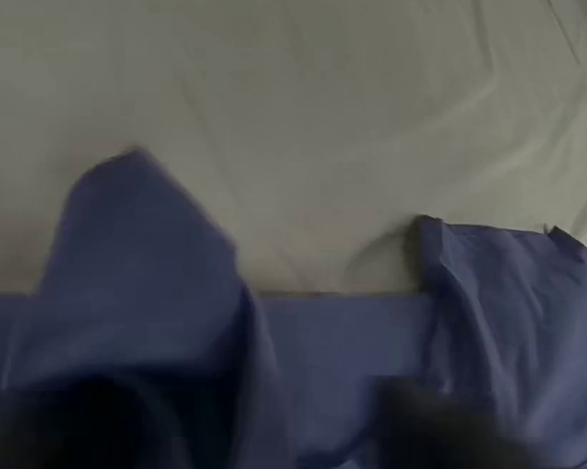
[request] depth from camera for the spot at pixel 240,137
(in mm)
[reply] 194 mm
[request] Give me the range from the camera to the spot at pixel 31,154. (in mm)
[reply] 150 mm
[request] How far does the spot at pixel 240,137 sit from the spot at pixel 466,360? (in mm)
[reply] 161 mm
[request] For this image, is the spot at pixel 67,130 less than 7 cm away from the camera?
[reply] no
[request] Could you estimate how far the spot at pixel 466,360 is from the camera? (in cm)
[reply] 19.3 cm
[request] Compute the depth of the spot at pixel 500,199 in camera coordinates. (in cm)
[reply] 26.6 cm
